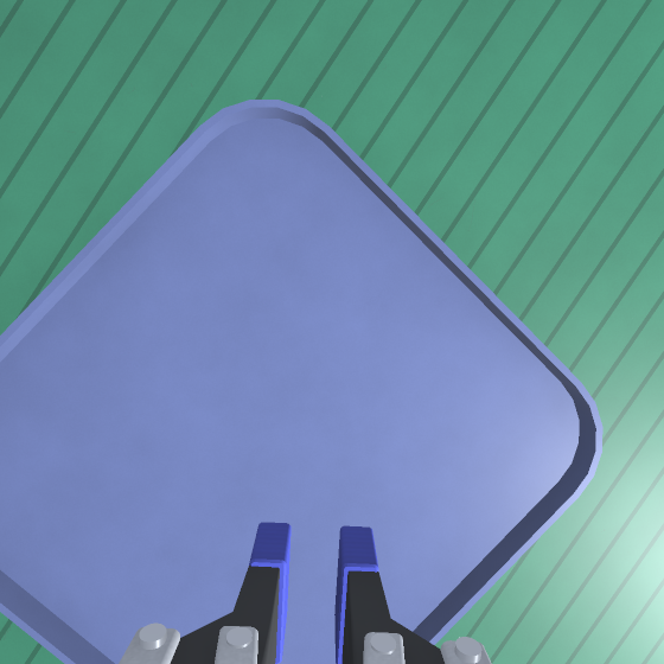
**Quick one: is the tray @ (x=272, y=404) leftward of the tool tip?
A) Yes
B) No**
A) Yes

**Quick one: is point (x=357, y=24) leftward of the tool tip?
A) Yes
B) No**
B) No

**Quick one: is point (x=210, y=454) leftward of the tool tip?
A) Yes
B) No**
A) Yes

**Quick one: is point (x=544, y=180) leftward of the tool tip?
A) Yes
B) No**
B) No

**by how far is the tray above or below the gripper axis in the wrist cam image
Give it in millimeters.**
4 mm up

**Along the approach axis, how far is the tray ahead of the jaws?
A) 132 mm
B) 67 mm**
A) 132 mm

